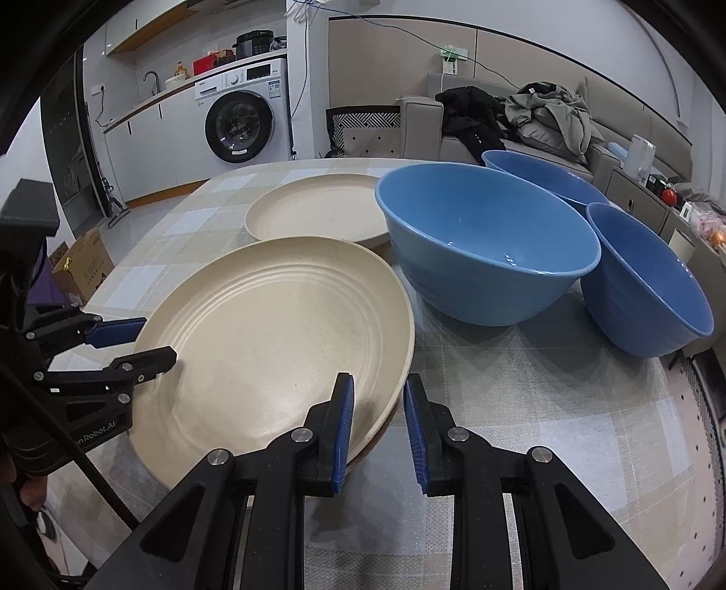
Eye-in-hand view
the washing machine at (245, 117) camera depth ... 1215 mm
camera range to the large cream plate at (273, 336) ... 176 mm
camera-nearest of the point at (314, 269) and the point at (517, 127) ... the point at (314, 269)
camera proximity the point at (292, 369) vs the point at (362, 520) ... the point at (362, 520)
real distance the large cream plate at (273, 336) to the washing machine at (245, 117) ... 1728 mm
the point at (180, 319) camera range ... 179 mm
